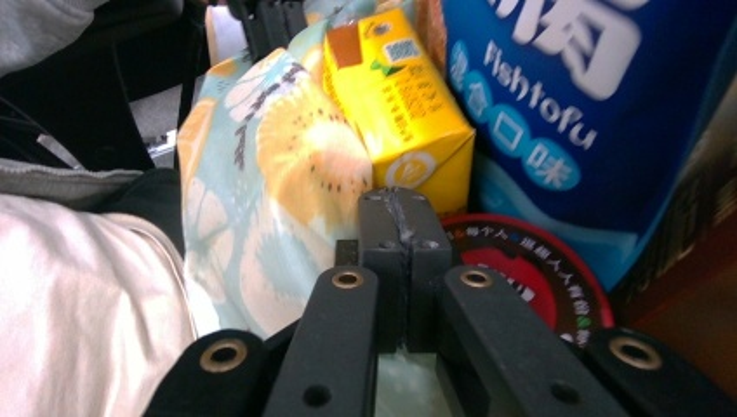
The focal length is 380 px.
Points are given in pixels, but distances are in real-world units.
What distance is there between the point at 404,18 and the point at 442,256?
3.57 inches

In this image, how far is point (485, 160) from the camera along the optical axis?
0.117 m

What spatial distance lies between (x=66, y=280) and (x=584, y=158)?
0.228 m

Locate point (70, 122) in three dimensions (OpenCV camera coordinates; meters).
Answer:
(-0.293, -0.084, 0.369)

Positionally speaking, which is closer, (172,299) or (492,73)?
(492,73)

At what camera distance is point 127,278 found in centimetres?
21.9

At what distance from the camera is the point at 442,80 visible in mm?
111

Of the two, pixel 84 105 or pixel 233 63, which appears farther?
pixel 84 105

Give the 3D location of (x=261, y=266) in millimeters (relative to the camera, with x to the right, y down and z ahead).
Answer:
(-28, 15, 98)

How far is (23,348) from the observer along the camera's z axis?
0.160 m

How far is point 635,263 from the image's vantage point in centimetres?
9.5

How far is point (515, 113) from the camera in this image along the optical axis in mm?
97

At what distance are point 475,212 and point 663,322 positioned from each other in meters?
0.060

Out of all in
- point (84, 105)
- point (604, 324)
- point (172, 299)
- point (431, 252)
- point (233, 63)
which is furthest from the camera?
point (84, 105)

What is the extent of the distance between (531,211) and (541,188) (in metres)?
0.011

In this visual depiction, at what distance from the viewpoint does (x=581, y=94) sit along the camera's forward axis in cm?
8.0

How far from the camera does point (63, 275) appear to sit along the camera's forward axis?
0.187 meters
